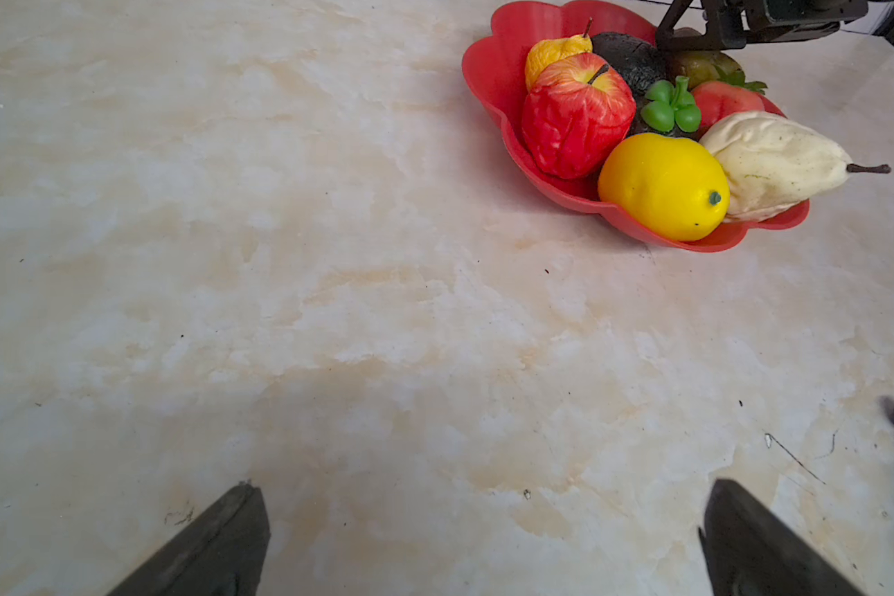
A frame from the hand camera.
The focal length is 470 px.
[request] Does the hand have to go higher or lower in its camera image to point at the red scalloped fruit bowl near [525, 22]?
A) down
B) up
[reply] B
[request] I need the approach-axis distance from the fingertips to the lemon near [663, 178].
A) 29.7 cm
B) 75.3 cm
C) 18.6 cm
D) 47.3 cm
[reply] C
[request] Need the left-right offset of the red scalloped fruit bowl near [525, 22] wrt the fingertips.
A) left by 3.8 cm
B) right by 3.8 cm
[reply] B
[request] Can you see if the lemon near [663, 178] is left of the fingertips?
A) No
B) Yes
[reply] A
